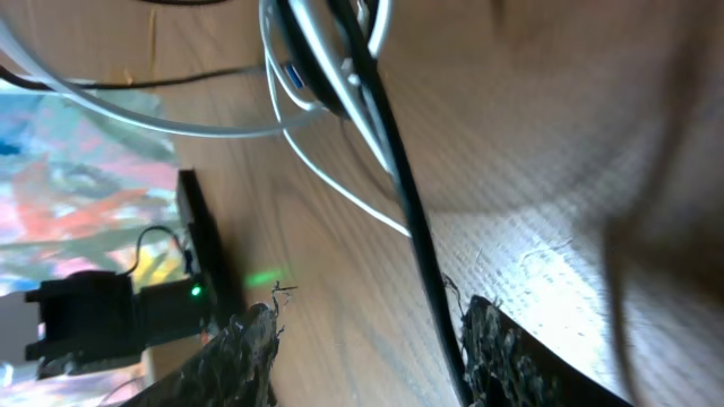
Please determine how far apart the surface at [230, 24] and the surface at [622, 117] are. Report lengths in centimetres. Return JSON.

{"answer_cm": 34.3}

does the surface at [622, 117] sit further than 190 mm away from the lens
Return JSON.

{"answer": false}

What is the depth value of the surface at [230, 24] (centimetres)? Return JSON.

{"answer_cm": 34.2}

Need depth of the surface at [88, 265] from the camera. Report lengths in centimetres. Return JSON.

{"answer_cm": 101.8}

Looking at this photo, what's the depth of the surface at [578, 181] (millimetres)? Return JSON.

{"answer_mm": 107}

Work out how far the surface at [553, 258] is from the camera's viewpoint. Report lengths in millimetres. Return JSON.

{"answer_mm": 115}

